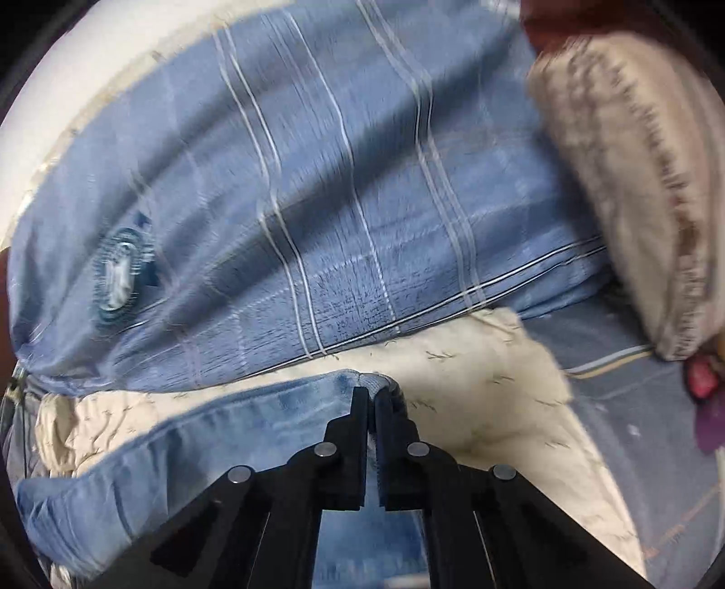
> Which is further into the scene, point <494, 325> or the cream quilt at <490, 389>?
point <494, 325>
